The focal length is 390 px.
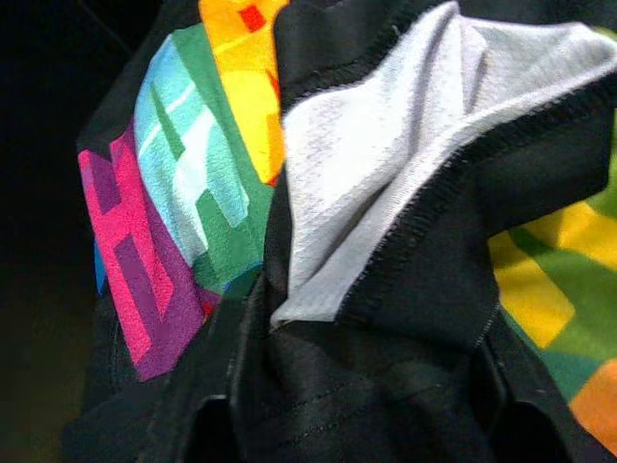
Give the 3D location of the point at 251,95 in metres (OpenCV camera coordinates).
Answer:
(-0.018, -0.041, 0.119)

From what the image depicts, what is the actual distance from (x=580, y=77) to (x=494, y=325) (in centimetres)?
4.7

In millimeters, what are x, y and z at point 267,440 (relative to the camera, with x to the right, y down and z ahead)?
(-7, 37, 69)

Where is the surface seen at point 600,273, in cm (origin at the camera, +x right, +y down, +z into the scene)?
(6.4, 0.9, 8.5)

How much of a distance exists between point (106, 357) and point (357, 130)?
11.0cm

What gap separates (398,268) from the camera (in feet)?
0.217

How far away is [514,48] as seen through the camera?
0.081 metres

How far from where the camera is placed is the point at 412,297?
0.222 ft

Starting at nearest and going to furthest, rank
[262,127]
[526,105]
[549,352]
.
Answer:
1. [526,105]
2. [549,352]
3. [262,127]

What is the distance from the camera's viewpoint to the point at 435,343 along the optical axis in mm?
72

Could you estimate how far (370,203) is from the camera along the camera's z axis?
0.072 metres

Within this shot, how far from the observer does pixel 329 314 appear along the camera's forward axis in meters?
0.073

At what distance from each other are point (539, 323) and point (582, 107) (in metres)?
0.049

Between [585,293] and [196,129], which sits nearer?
[585,293]

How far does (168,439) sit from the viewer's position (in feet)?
0.203

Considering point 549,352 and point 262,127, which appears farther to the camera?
point 262,127

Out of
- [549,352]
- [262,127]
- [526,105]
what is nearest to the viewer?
[526,105]

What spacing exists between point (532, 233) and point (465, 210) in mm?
40

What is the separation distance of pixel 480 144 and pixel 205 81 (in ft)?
0.303

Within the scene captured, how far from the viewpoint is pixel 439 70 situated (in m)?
0.079

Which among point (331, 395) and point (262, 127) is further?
point (262, 127)

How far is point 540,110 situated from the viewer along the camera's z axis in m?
0.066

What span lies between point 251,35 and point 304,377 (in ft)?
0.348
